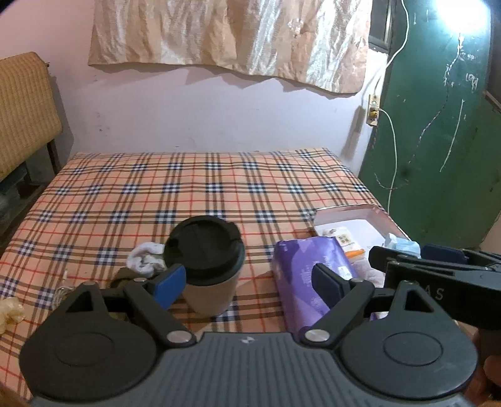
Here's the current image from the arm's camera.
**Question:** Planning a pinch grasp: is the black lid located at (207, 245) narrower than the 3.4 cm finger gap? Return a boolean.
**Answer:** false

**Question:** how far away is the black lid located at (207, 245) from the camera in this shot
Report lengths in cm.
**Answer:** 23.0 cm

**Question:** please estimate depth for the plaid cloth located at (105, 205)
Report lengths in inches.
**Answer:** 17.0 in

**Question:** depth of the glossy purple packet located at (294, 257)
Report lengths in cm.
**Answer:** 29.3 cm

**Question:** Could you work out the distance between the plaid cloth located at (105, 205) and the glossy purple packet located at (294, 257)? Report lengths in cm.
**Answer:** 39.9 cm

